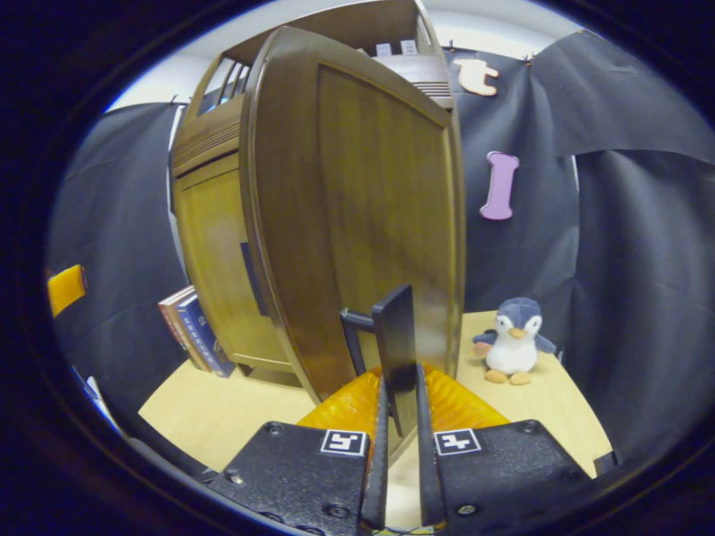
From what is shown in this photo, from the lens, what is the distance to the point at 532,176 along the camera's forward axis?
65.3cm

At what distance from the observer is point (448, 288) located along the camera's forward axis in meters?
0.319

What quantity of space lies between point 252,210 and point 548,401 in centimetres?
59.6

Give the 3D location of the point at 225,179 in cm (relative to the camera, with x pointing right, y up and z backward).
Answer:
(-24.0, 17.4, -34.5)

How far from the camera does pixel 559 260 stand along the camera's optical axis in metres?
0.698

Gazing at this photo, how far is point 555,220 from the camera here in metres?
0.667

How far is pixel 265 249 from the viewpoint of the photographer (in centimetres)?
10.0

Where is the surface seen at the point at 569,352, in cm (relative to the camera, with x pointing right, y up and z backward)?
(86.6, -41.0, -63.8)

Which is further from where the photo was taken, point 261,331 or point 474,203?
point 474,203

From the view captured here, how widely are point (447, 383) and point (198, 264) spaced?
50.5 centimetres

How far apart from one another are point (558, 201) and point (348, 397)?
3.322 ft

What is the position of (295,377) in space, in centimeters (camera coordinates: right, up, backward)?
(-17.9, -32.4, -56.3)

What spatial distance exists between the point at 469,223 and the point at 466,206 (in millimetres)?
72

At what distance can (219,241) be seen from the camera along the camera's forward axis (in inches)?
15.33

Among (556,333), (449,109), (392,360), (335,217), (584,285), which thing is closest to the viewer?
(392,360)

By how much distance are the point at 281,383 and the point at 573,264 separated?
1.128 metres

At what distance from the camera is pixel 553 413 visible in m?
0.265

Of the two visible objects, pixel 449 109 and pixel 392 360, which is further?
pixel 449 109

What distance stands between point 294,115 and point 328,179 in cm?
4.5

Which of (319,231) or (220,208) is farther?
(220,208)

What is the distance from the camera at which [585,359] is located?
513 millimetres

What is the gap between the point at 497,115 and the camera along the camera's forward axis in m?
0.609

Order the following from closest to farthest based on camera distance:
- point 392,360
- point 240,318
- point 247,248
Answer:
point 392,360 → point 247,248 → point 240,318
